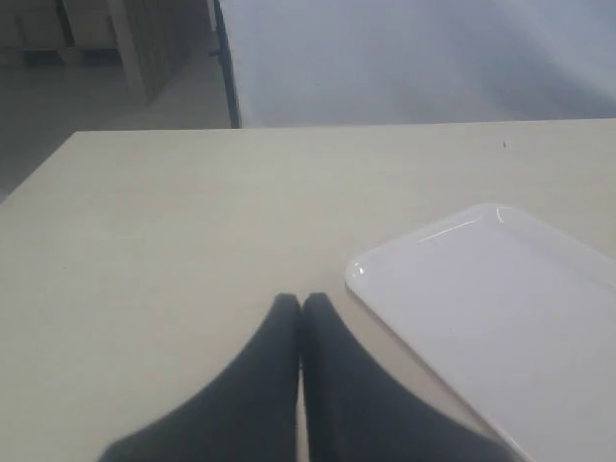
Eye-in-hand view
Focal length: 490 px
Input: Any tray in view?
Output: yep
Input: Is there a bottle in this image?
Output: nope
